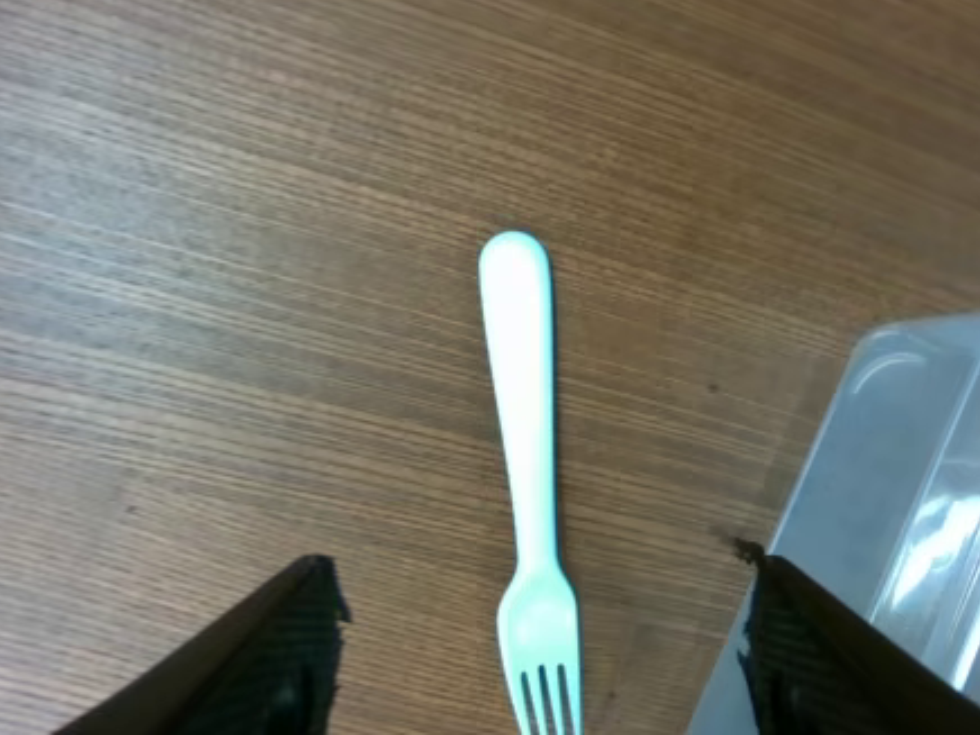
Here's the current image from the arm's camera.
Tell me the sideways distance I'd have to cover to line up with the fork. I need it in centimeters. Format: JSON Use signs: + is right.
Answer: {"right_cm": -0.4}
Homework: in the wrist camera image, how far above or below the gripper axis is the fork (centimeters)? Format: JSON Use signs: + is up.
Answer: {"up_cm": -10.6}
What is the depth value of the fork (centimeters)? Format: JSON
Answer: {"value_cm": 22.9}
